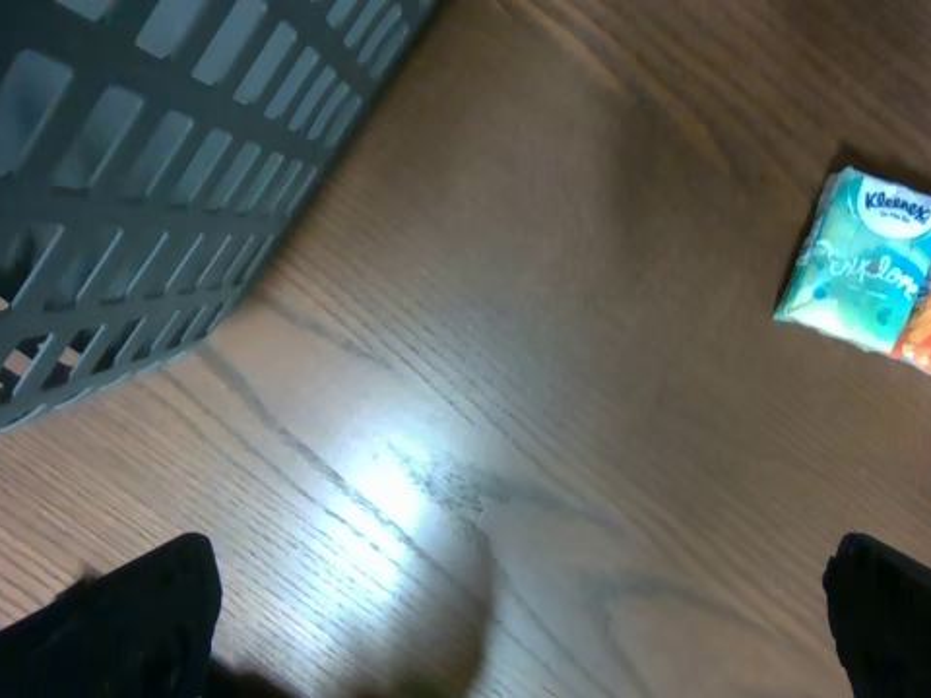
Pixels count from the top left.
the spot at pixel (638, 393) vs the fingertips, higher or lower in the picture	Higher.
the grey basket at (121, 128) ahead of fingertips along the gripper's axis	3.5 inches.
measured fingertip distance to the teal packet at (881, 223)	10.4 inches.
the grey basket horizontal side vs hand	Left.
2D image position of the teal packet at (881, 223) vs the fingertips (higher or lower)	Higher.
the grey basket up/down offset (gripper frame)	2.1 inches up.
